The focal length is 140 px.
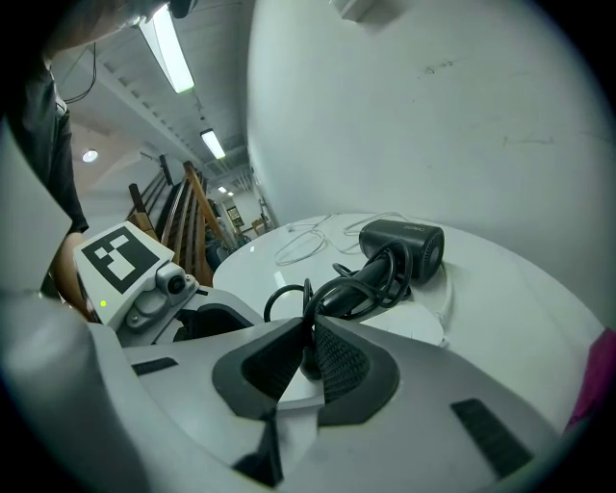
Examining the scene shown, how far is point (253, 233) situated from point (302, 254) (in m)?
3.63

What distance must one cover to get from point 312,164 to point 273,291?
0.67 m

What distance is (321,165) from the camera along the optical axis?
62.2 centimetres

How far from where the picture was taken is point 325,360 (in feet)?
0.28

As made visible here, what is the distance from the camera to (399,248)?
158mm

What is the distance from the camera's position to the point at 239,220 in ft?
12.07

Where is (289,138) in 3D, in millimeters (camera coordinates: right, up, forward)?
(-116, 668, 776)

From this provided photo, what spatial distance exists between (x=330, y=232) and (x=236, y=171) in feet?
13.72

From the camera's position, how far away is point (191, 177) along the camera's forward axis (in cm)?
212.7

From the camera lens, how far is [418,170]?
0.26m

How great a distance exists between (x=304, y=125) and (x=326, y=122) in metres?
0.19

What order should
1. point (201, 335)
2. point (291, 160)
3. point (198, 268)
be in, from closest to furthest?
1. point (201, 335)
2. point (291, 160)
3. point (198, 268)

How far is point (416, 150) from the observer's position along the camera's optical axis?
9.51 inches

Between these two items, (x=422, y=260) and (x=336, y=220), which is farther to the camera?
(x=336, y=220)

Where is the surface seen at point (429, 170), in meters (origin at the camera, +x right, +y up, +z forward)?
(0.263, 0.162, 0.238)

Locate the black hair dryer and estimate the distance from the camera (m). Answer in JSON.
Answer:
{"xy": [402, 246], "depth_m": 0.150}

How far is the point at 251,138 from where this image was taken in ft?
5.93

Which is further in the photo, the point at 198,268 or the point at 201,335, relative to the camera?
the point at 198,268
